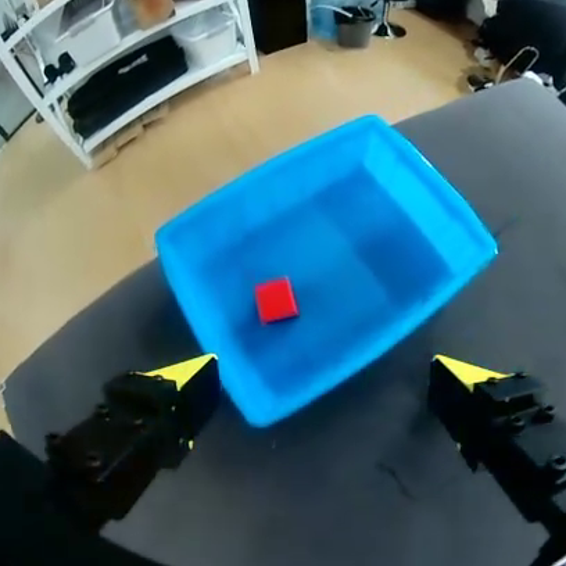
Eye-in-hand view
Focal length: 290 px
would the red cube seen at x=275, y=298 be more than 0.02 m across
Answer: yes
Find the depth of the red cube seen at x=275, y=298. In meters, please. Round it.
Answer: approximately 0.22 m
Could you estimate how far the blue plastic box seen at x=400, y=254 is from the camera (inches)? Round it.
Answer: approximately 11 in
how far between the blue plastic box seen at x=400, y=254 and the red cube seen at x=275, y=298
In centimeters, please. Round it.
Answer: approximately 13 cm
